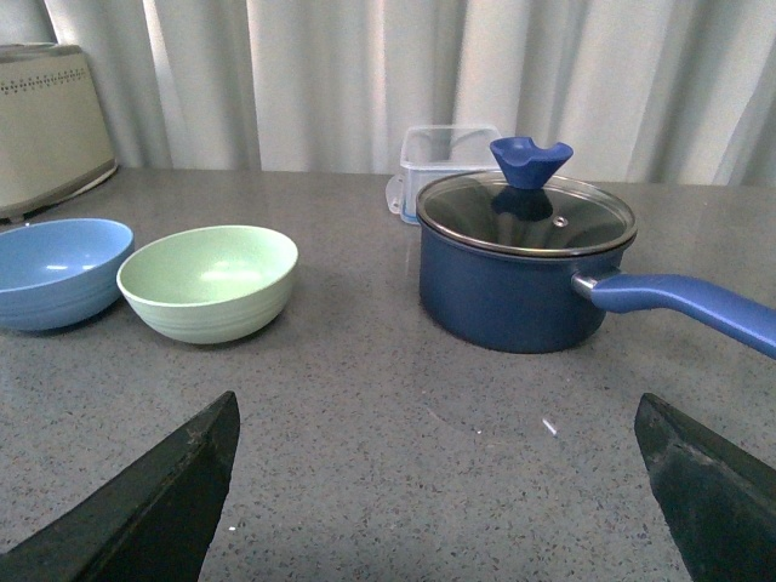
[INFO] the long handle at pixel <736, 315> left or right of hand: Right.
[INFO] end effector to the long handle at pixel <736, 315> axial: 13 centimeters.
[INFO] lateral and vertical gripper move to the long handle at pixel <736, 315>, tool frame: Right 17 centimeters / down 6 centimeters.
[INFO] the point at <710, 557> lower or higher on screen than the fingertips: Lower.
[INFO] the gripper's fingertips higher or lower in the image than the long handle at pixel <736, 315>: Lower.
